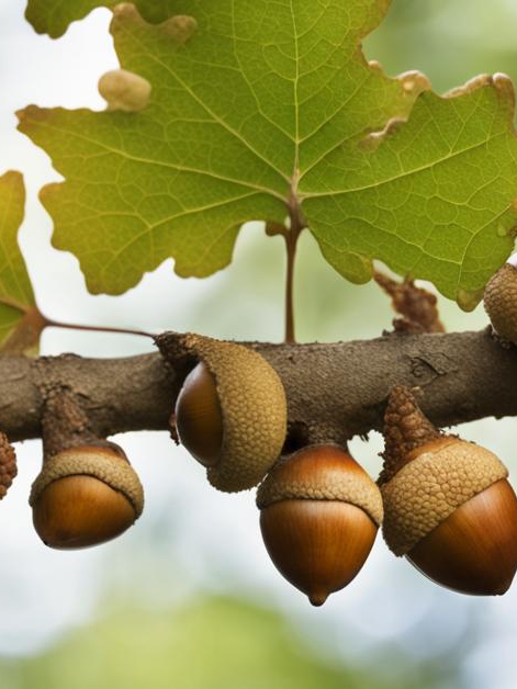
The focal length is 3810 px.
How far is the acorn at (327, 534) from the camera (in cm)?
65.8
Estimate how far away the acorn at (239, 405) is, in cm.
66.0
